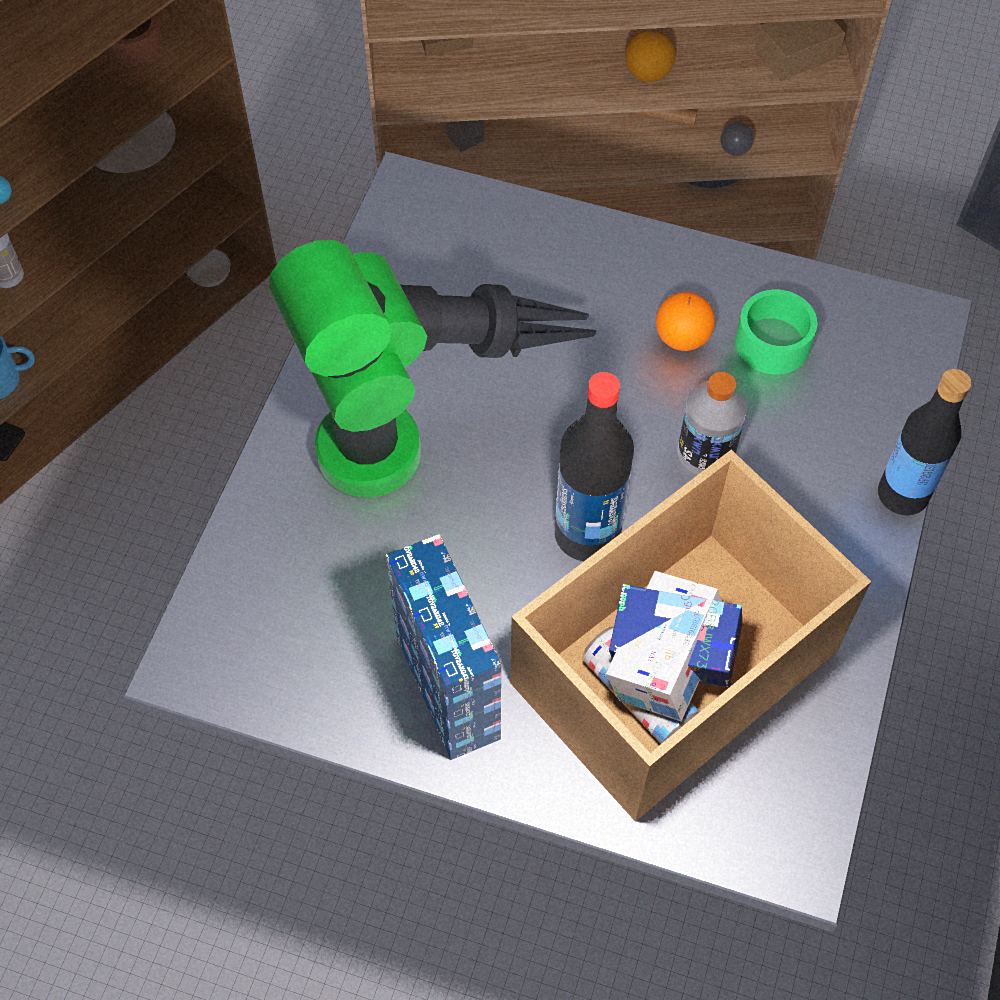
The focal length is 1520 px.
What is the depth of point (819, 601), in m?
1.607
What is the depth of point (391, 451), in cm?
173.9
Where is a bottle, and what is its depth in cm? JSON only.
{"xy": [925, 447], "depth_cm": 162.3}
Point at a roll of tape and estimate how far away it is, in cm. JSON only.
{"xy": [783, 311], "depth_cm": 186.4}
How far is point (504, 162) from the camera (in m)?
2.577
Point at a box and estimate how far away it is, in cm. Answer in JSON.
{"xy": [663, 655], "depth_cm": 151.5}
